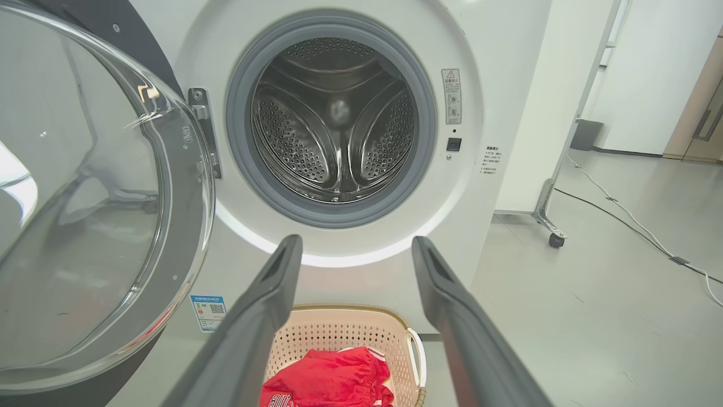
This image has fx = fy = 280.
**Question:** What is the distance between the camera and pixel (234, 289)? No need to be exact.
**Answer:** about 538 millimetres

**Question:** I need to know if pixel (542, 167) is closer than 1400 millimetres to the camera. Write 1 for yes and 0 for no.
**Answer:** 1

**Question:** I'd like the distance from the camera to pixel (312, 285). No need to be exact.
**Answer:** about 543 millimetres

